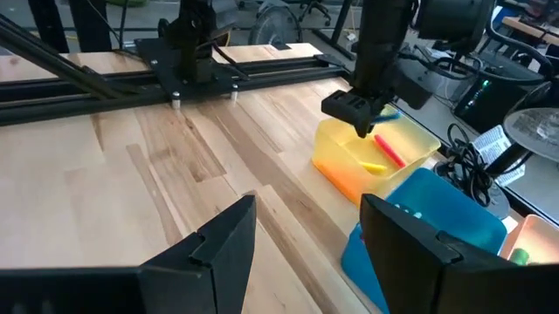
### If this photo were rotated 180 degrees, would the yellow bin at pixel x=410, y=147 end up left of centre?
yes

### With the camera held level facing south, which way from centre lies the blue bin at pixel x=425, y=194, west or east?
west

